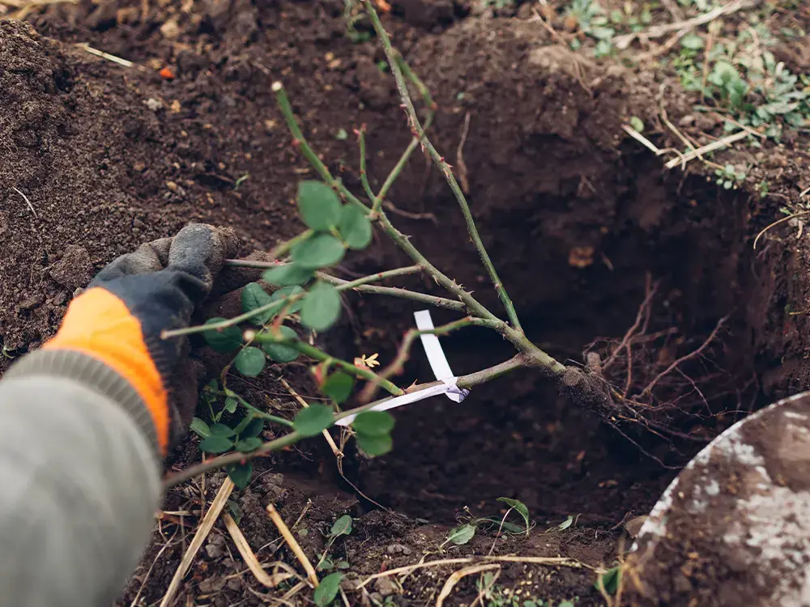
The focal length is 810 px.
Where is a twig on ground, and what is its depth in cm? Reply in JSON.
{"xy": [488, 558], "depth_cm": 62.0}
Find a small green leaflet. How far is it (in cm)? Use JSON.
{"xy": [318, 252], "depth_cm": 49.1}
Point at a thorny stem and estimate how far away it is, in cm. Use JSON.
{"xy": [296, 438], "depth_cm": 54.6}
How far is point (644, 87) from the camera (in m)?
0.842
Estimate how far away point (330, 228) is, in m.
0.493
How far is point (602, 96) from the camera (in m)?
0.835
